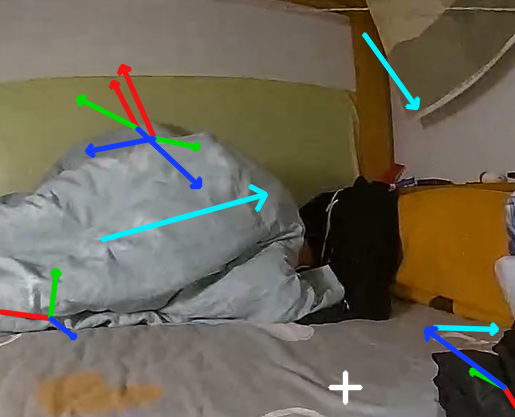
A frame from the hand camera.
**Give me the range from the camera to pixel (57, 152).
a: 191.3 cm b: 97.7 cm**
b

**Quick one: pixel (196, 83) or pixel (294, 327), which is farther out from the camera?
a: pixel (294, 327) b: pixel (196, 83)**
b

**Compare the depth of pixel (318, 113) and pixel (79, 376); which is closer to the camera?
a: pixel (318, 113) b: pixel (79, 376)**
b

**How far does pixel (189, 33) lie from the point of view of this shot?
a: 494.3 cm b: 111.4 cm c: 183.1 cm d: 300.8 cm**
b

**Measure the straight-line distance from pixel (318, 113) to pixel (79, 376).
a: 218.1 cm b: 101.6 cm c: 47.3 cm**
b

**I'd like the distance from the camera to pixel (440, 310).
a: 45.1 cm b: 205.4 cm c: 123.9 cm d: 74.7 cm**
d

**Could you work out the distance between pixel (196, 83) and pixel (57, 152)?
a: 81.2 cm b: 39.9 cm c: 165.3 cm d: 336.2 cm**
b

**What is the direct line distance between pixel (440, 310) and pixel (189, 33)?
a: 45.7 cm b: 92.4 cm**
b

